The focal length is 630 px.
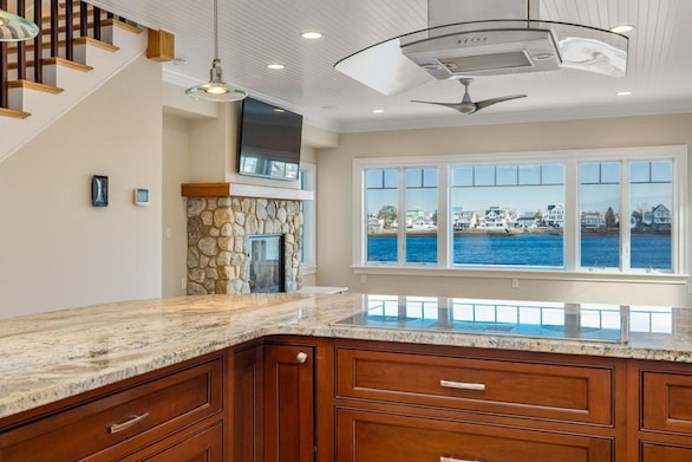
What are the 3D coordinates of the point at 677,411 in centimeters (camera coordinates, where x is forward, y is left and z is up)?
(182, -96, -52)

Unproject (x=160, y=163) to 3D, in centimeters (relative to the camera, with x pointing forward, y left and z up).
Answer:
(464, 137, 50)

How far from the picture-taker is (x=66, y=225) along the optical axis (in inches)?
153

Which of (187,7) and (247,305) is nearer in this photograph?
(247,305)

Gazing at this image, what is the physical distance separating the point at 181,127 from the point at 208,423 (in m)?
4.64

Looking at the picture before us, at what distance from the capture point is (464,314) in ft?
8.16

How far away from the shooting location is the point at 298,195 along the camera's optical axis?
23.7 ft

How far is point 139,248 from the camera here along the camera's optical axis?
14.6ft

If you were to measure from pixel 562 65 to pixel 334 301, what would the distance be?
1387 mm

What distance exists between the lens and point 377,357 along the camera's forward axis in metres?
2.17

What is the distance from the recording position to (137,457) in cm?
170

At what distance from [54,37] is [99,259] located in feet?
4.63

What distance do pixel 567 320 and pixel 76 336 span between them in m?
1.71

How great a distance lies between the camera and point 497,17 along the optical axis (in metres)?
2.35

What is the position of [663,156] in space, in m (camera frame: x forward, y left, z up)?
(7.04, -3.56, 0.83)

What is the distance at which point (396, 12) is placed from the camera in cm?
396

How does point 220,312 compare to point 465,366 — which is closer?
point 465,366

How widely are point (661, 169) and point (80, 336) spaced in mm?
6826

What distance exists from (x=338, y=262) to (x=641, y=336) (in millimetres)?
6613

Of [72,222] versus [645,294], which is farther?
[645,294]

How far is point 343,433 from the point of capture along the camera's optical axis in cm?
224

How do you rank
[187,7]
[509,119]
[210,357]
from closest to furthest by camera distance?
[210,357], [187,7], [509,119]

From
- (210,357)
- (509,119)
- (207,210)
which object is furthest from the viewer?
(509,119)
